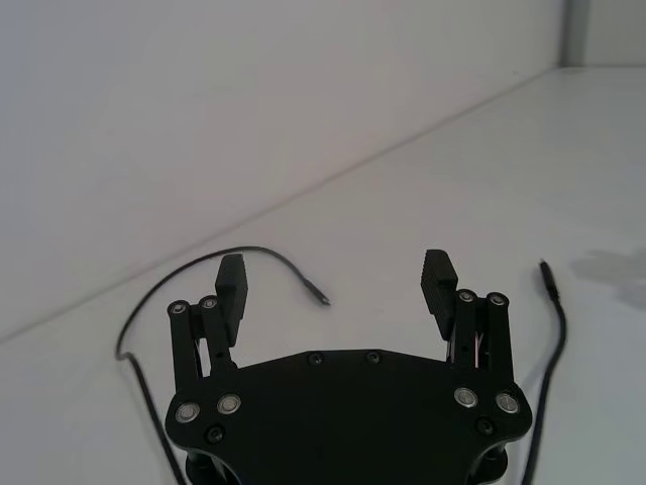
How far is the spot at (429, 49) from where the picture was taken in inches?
22.1

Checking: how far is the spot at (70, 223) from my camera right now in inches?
13.5

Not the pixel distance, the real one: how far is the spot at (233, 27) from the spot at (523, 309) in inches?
13.9

